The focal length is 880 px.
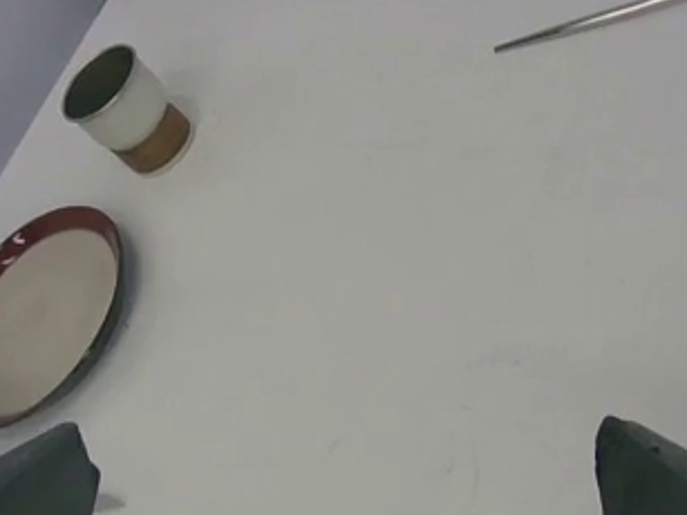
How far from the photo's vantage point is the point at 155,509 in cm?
54.8

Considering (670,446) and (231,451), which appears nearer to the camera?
(670,446)

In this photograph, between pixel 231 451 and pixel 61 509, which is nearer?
pixel 61 509

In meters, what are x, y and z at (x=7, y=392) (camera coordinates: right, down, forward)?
(-0.263, 0.107, 0.679)

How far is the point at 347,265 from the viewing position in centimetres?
57.8

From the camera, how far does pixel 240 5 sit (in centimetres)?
82.0

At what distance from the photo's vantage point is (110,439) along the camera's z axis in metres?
0.60

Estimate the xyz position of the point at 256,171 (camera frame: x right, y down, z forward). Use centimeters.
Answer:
(-6.7, -6.5, 67.8)

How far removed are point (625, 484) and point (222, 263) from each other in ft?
1.73

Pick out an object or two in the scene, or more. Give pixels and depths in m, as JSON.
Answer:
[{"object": "plate", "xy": [34, 316], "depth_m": 0.713}]

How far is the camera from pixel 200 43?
0.82m

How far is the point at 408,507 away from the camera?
1.509 ft

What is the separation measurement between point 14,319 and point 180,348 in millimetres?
192

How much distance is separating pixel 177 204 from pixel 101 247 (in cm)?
7.2

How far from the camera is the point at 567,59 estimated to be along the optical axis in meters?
0.58

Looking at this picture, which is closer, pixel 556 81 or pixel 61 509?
pixel 61 509

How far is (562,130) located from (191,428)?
0.999 ft

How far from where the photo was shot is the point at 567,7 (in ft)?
1.98
